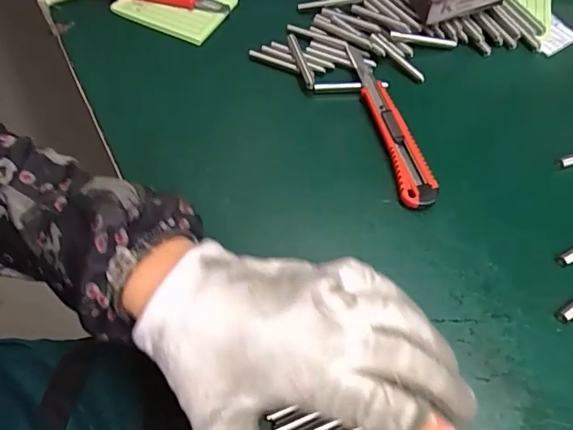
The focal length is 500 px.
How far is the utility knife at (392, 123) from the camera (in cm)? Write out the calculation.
Edge pixels: (352, 47), (413, 209)
Physical size across the line of sight ≈ 13.1 cm
Size in the image = √((413 − 352)² + (209 − 47)²) = 173 px
Distance = focal length × physical size ÷ size in the image = 500 × 13.1 ÷ 173 = 37.9 cm
